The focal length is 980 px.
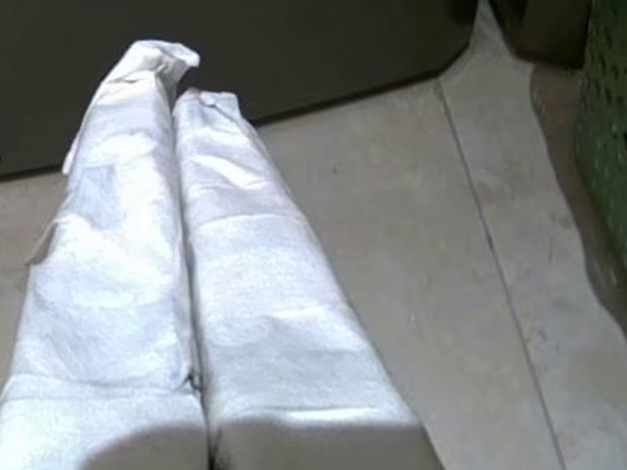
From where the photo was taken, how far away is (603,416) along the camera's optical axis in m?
0.84

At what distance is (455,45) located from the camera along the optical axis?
3.144 ft

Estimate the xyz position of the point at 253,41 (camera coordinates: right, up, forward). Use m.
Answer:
(-0.054, 0.168, 0.848)

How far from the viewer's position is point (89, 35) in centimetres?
77.9

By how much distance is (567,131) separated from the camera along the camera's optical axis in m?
0.96

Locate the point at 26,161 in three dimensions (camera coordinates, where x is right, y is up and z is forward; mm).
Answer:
(-277, 70, 911)

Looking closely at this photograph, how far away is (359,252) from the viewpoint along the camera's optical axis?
2.960ft

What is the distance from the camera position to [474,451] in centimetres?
82.3

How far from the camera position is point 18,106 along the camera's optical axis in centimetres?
83.6

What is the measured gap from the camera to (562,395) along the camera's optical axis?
844 mm

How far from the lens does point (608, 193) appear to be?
841mm
